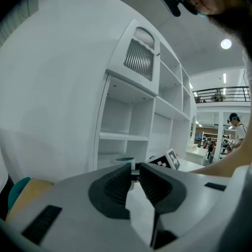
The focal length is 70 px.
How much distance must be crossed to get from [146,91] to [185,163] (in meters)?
0.81

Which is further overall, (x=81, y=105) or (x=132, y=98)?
(x=132, y=98)

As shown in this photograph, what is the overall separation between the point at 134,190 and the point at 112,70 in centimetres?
53.6

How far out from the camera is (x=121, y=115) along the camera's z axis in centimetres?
55.6

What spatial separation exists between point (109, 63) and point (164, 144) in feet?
3.14

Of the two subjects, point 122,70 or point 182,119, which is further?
point 182,119

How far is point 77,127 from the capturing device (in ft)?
0.80

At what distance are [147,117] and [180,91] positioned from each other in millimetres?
543

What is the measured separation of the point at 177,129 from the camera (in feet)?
2.81

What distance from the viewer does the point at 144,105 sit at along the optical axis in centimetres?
44.6

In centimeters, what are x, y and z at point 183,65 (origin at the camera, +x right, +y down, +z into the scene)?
(363.1, -401.4, 320.0)

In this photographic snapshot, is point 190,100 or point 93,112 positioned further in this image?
point 190,100

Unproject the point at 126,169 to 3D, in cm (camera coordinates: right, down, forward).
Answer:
(0.0, 6.0, 9.4)

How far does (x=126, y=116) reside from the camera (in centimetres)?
57.5

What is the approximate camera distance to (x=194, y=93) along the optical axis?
130.99 inches

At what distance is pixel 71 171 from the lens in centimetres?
25.0

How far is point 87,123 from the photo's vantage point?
0.826ft
